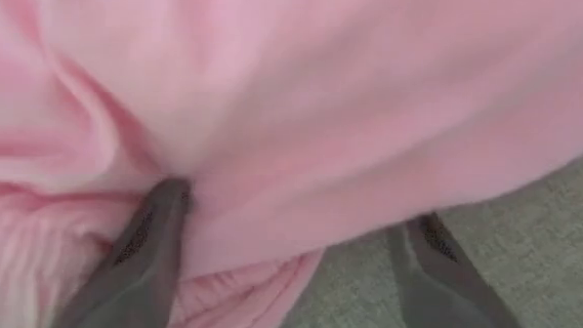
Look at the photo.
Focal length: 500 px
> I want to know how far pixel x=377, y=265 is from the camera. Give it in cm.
Around 9.9 cm.
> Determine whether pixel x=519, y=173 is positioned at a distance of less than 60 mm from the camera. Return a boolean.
false
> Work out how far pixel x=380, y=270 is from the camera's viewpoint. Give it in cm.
Depth: 9.9 cm.
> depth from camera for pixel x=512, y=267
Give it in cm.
10.0 cm, roughly.
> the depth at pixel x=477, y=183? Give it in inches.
The depth is 3.6 in.
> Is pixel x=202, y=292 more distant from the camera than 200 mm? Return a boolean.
false
